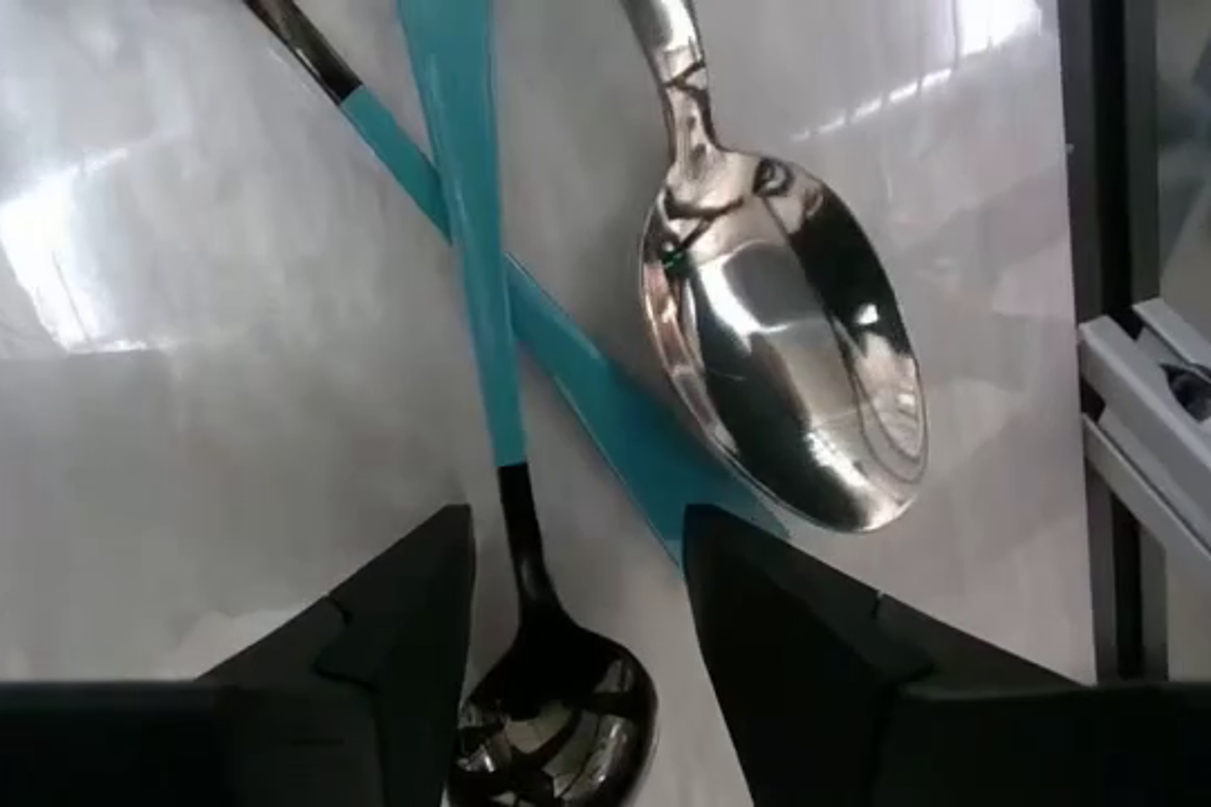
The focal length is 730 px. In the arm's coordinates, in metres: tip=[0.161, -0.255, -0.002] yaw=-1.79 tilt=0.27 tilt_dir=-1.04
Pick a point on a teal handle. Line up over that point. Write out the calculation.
Teal handle: at (498, 427)
Spot straight below the gripper: (555, 514)
Offset right in the picture ≈ -0.011 m
Offset up in the picture ≈ 0.017 m
Picture right, in the arm's axes = (cos(yaw), sin(yaw)) = (cos(-1.79), sin(-1.79)) = (-0.217, -0.976)
Picture up, in the arm's axes = (-sin(yaw), cos(yaw)) = (0.976, -0.217)
Move = offset right × picture right + offset up × picture up = -0.011 × (-0.217, -0.976) + 0.017 × (0.976, -0.217) = (0.019, 0.007) m
New position = tip + move = (0.161, -0.255) + (0.019, 0.007) = (0.180, -0.248) m
Length of the move = √(0.019² + 0.007²) = 0.02025 m
Already lined up (within 0.02 m)? 0.02025 ≥ 0.02, so no
